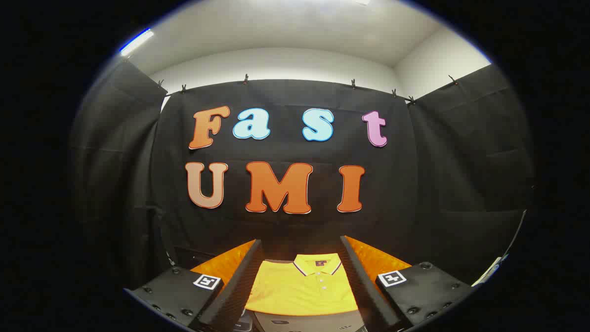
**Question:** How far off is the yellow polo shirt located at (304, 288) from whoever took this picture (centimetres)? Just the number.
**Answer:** 31.2

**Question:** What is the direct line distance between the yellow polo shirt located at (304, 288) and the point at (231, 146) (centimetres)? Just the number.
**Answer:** 88.1

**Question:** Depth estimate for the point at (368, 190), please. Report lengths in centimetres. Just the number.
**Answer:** 88.8

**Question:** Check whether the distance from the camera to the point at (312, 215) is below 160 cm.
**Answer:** yes

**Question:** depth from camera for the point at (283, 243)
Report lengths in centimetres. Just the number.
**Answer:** 82.9

